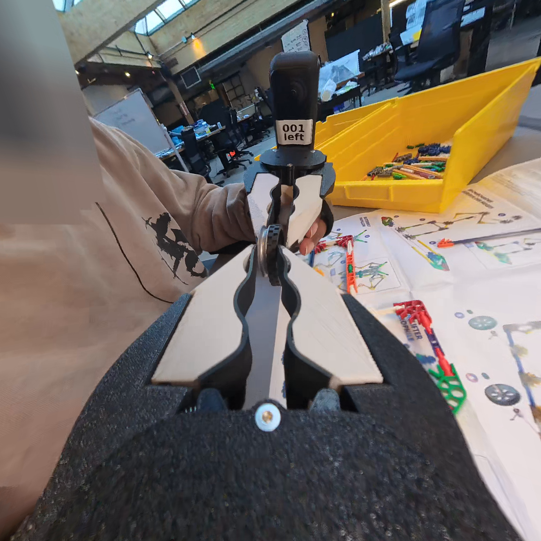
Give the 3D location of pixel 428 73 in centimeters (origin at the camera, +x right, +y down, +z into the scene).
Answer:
(181.1, -226.3, 260.3)

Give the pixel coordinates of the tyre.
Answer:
(275, 263)

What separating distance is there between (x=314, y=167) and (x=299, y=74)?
0.076 meters

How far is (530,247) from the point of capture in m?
0.216

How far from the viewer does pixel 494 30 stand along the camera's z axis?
3.914 metres

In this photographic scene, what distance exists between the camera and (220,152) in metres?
4.455

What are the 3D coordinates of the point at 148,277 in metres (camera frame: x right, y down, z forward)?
(-0.162, 0.010, 0.303)

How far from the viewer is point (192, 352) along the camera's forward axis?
0.231 ft

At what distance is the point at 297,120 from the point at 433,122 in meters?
0.406

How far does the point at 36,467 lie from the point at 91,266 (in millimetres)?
174

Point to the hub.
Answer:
(261, 253)

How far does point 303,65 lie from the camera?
0.192 metres

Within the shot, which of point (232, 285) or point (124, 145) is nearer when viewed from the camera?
point (232, 285)

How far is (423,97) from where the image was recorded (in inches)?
17.72

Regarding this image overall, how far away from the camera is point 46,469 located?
0.174m

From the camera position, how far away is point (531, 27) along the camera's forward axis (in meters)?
3.484

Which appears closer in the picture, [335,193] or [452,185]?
[452,185]

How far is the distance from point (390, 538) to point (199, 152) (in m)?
4.172

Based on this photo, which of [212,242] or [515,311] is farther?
[212,242]
